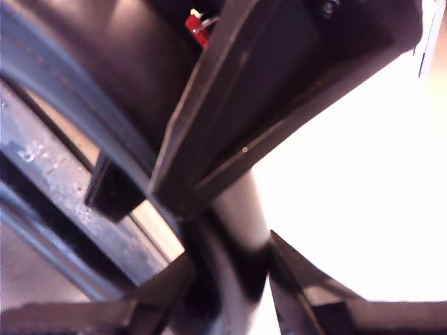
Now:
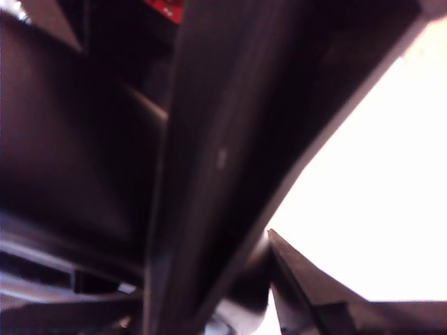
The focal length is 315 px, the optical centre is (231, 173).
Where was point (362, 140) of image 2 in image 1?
[393, 145]
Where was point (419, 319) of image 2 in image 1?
on the gripper
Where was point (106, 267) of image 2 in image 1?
on the gripper
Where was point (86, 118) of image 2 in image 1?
moved
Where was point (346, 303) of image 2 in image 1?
on the gripper
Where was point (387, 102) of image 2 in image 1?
[417, 120]
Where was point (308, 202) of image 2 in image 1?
[338, 187]
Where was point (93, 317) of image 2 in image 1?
on the gripper
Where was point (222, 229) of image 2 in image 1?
on the gripper
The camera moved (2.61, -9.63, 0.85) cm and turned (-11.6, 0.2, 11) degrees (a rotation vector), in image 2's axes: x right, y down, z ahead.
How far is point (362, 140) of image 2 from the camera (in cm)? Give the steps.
In image 1: (393, 145)
Lens distortion: small
Corrected for the turn = (393, 145) rotated by (11.6, -0.2, -11) degrees = (385, 47)
Shift in y = 47 - 140 = -93 px
Pixels from centre = 47 - 173 = -126 px
Depth = (focal length * move down - pixels from centre * move ahead) / shift = (315 * (-9.63) - (-126) * 0.85) / (-93) = (-3033.45 - (-107.1)) / (-93) = -2926.35 / (-93) = 31.5 cm
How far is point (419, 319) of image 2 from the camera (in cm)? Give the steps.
In image 1: it moves with the camera, so can't triangulate
Depth by eye ≈ 5.3 cm
